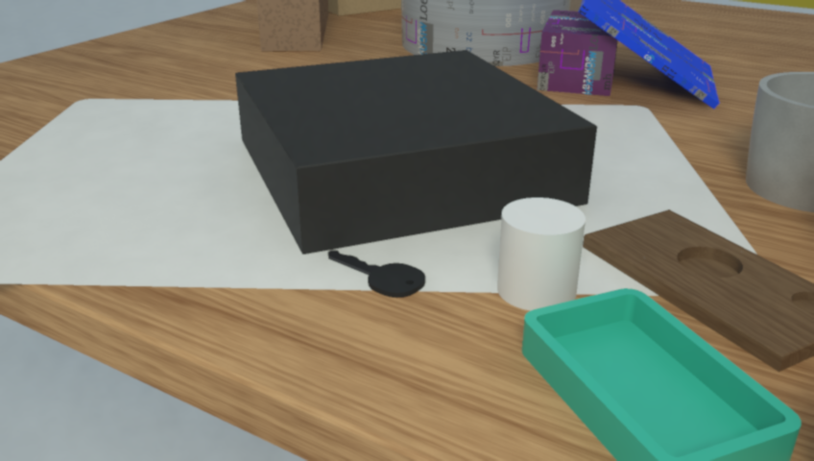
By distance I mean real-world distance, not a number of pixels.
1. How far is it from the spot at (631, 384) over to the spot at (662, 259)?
9.8 cm
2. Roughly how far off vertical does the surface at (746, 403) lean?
0 deg
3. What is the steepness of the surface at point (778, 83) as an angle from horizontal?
88 deg
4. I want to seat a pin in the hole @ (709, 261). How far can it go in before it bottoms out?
0.7 cm
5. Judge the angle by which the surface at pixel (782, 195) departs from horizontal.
84 deg
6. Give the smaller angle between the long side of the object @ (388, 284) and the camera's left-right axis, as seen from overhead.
37 deg
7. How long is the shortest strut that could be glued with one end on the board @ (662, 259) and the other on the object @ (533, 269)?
2.9 cm
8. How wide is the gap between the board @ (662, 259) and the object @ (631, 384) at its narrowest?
2.6 cm
